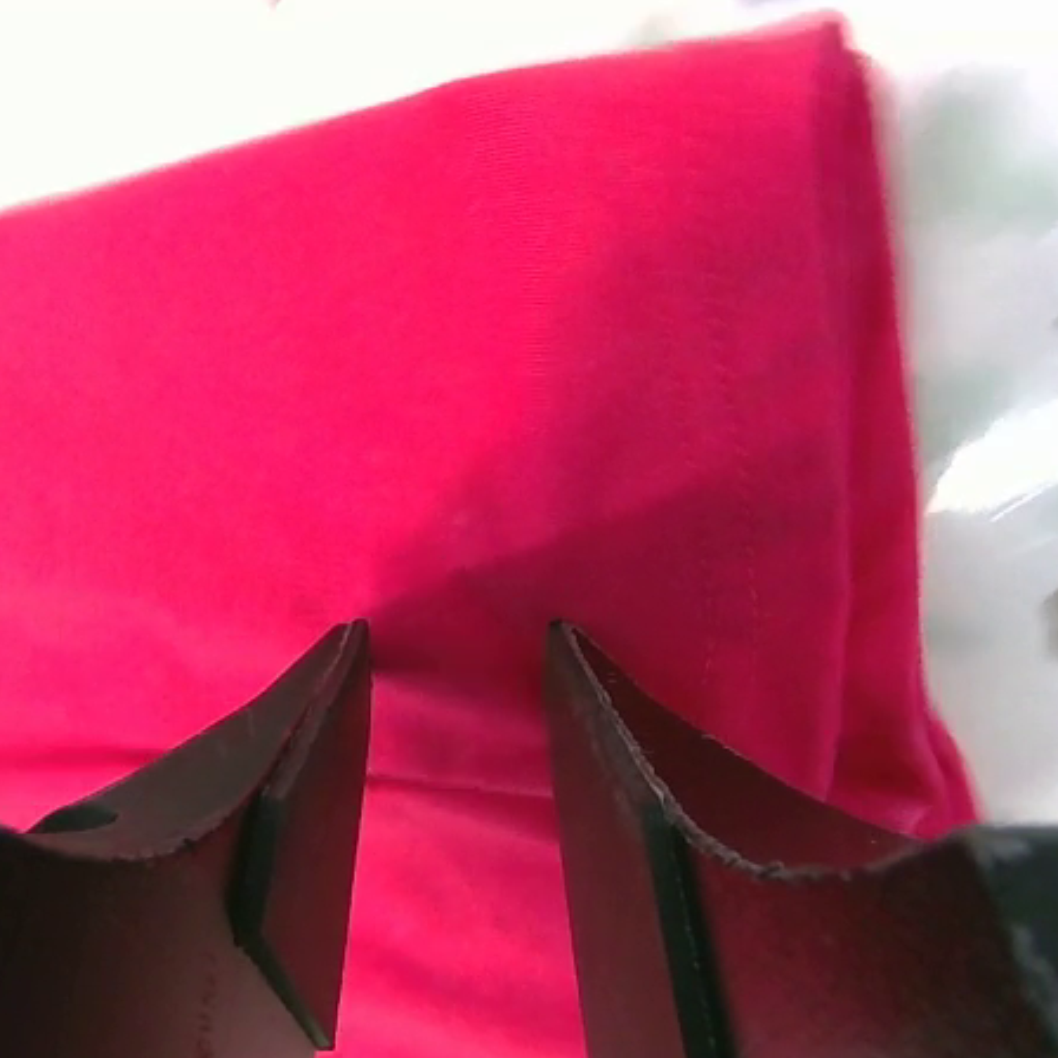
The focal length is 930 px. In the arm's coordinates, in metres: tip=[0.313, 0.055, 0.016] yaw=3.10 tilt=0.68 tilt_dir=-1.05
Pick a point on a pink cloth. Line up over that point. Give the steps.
Pink cloth: pixel (471, 362)
Going straight down, the gripper lands at: (465, 639)
Error right in the image ~ 0.002 m
Error up in the image ~ 0.045 m
Image right, in the arm's axes = (cos(yaw), sin(yaw)) = (cos(3.10), sin(3.10)) = (-0.999, 0.042)
Image up, in the arm's axes = (-sin(yaw), cos(yaw)) = (-0.042, -0.999)
Move = error right * image right + error up * image up = 0.002 * (-0.999, 0.042) + 0.045 * (-0.042, -0.999) = (-0.004, -0.045) m
New position = tip + move = (0.313, 0.055) + (-0.004, -0.045) = (0.309, 0.010) m
Distance to move = sqrt((-0.004)**2 + (-0.045)**2) = 0.045 m
Lined up before the move (within 0.02 m)? 0.045 >= 0.02, so no
